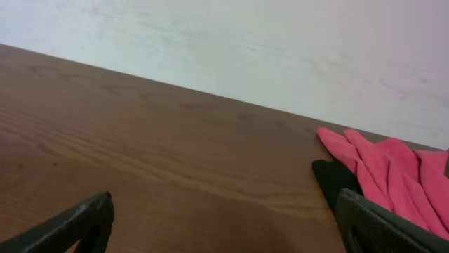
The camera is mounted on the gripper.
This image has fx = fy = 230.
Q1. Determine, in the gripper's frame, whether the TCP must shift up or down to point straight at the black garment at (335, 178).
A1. Down.

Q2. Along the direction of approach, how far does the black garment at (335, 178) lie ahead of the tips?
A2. 250 mm forward.

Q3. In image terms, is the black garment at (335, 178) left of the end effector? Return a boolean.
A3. False

